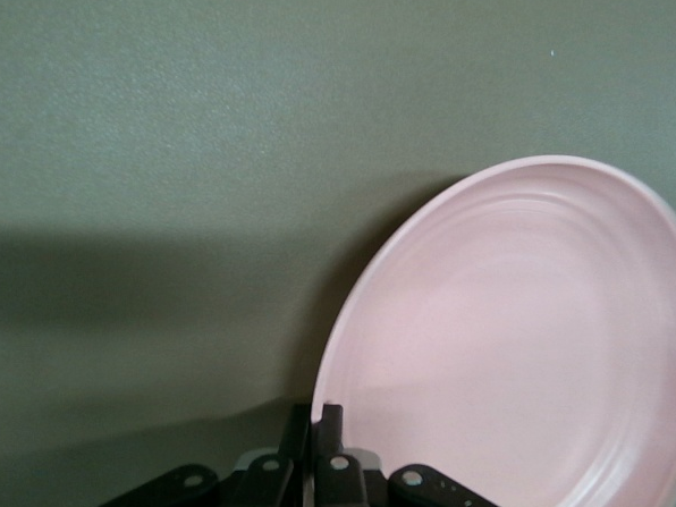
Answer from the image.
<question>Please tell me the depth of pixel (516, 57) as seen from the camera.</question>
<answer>186 millimetres.</answer>
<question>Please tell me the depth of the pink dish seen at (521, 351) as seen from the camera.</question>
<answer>188 millimetres.</answer>
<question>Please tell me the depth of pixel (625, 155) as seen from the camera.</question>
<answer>221 millimetres.</answer>
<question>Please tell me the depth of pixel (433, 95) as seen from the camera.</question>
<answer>172 millimetres.</answer>
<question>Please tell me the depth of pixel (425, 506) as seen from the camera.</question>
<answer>97 millimetres.</answer>
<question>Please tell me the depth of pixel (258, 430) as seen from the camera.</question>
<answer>160 millimetres.</answer>
